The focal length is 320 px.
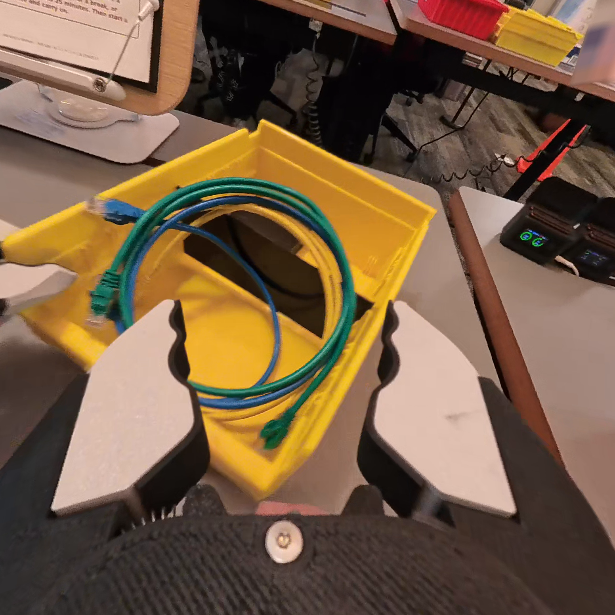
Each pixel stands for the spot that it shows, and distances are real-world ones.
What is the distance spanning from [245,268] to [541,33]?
170.9 cm

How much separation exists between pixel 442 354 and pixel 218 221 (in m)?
0.249

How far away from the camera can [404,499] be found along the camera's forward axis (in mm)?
68

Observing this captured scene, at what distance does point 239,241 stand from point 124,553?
274 mm

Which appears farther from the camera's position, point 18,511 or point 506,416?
point 506,416

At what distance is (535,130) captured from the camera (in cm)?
376.3

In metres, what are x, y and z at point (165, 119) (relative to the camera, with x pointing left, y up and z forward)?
(0.225, 0.292, 0.493)

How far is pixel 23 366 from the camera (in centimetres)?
22.5

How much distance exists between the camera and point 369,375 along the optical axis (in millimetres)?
314

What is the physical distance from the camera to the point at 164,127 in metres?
0.480

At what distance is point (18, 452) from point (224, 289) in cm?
26.7

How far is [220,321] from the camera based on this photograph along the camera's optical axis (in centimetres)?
29.8

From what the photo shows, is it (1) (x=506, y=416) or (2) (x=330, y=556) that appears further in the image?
(1) (x=506, y=416)

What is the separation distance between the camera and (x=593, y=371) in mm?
387

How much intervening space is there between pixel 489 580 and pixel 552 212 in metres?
0.574

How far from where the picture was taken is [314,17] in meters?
1.252

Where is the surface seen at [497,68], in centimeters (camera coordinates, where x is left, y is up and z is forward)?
(-80.9, 103.0, 149.6)

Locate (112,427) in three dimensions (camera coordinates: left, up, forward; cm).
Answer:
(4.5, -2.7, 6.8)

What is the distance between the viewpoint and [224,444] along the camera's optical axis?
0.581ft
